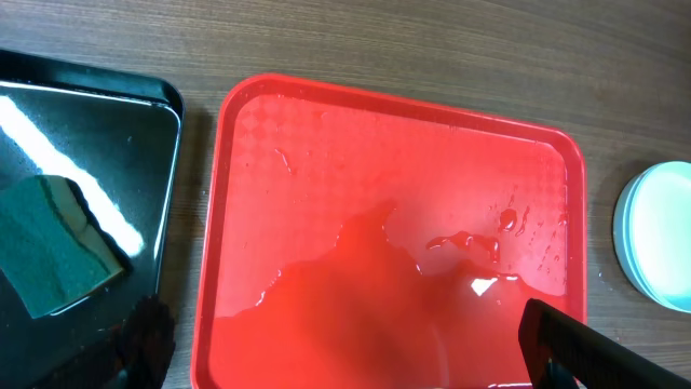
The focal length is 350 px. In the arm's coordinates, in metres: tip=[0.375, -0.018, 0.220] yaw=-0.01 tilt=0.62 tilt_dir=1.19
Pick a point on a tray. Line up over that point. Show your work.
Tray: pixel (396, 206)
Spot straight below the gripper: (279, 261)
Offset right in the image: about 0.112 m
Offset up in the image: about 0.053 m
Image right, in the arm's axes = (cos(yaw), sin(yaw)) = (cos(-0.01), sin(-0.01)) = (1.000, -0.010)
Image up, in the arm's axes = (-sin(yaw), cos(yaw)) = (0.010, 1.000)
Move = offset right * image right + offset up * image up = 0.112 * (1.000, -0.010) + 0.053 * (0.010, 1.000) = (0.113, 0.052) m
Target = tip + move = (0.375, -0.018) + (0.113, 0.052) = (0.488, 0.034) m
Length of the move = sqrt(0.113^2 + 0.052^2) = 0.124 m
Lined up before the move (within 0.02 m)? 0.124 >= 0.02, so no
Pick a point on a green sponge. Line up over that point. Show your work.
Green sponge: pixel (58, 260)
Spot straight below the gripper: (279, 261)
Offset right in the image: about -0.157 m
Offset up in the image: about 0.002 m
Image right, in the arm's axes = (cos(yaw), sin(yaw)) = (cos(-0.01), sin(-0.01)) = (1.000, -0.010)
Image up, in the arm's axes = (-sin(yaw), cos(yaw)) = (0.010, 1.000)
Move = offset right * image right + offset up * image up = -0.157 * (1.000, -0.010) + 0.002 * (0.010, 1.000) = (-0.157, 0.004) m
Target = tip + move = (0.375, -0.018) + (-0.157, 0.004) = (0.218, -0.014) m
Length of the move = sqrt((-0.157)^2 + 0.004^2) = 0.157 m
Lined up before the move (within 0.02 m)? 0.157 >= 0.02, so no
